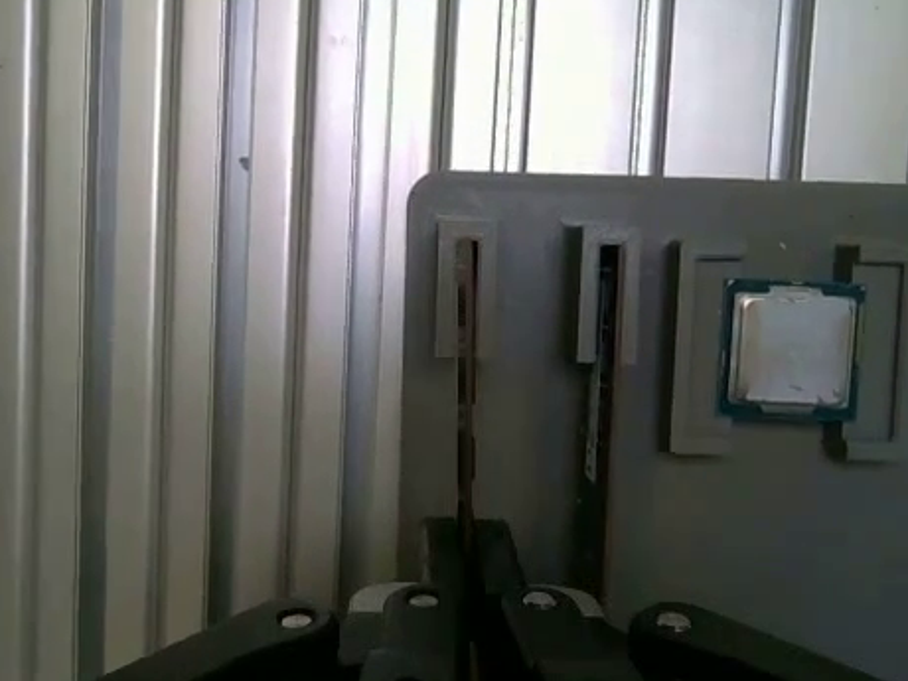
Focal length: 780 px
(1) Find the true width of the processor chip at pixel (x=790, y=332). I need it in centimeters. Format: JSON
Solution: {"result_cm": 3.5}
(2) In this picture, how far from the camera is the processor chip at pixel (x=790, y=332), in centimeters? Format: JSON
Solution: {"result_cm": 20.3}
